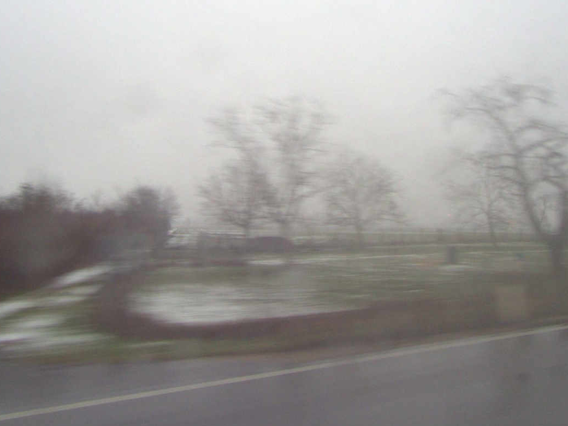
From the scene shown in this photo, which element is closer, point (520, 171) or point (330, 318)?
point (330, 318)

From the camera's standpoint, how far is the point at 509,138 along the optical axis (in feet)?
90.7

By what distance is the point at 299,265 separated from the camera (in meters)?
28.3

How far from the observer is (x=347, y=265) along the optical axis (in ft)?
99.4

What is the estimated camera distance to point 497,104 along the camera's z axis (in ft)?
91.6

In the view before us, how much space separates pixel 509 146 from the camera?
2757 cm

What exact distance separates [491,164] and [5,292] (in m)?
23.5

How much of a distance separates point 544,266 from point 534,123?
6454 millimetres

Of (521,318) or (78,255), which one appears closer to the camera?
(521,318)

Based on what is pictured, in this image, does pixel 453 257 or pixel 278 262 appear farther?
pixel 453 257

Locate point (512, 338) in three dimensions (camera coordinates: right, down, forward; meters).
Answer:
(3.87, 2.06, 9.57)

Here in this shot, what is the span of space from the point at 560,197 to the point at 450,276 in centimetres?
637

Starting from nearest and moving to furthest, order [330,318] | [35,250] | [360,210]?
[330,318] → [35,250] → [360,210]

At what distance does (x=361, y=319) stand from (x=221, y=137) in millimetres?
19389

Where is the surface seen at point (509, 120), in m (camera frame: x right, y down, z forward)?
(10.80, -4.26, 27.04)

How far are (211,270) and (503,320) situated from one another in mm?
17710

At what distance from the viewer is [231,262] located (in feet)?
96.7

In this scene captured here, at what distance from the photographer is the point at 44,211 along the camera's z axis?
20.5 metres

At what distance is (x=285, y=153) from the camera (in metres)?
28.0

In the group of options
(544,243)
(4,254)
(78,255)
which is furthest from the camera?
(78,255)

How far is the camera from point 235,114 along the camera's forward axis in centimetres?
2846

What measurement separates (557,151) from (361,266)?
11.0 m

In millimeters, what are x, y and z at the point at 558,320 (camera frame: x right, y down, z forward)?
(4367, 1659, 9042)
